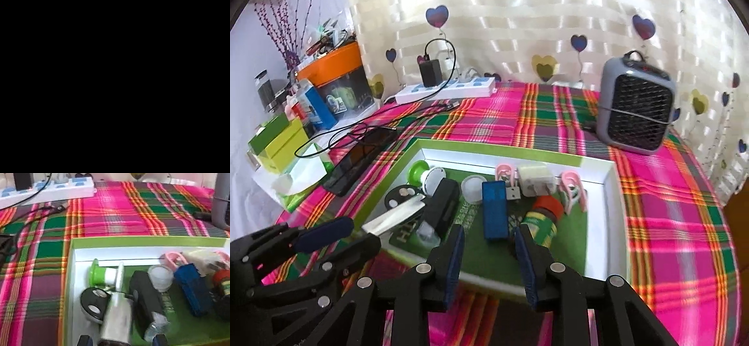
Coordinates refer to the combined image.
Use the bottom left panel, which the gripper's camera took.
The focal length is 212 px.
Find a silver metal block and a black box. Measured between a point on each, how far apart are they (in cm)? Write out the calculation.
Silver metal block: at (118, 324), depth ≈ 14.9 cm
Black box: at (149, 297), depth ≈ 18.0 cm
Offset across the image ≈ 3.2 cm
Depth offset = 18.0 - 14.9 = 3.1 cm
Distance = √(offset across the image² + depth offset²) = √(3.2² + 3.1²) = 4.5 cm
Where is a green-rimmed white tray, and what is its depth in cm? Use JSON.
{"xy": [155, 241], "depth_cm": 24.9}
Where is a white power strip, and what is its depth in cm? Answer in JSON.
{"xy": [39, 197], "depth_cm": 38.8}
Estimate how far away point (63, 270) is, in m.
0.244
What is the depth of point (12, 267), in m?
0.247
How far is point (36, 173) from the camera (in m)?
0.450
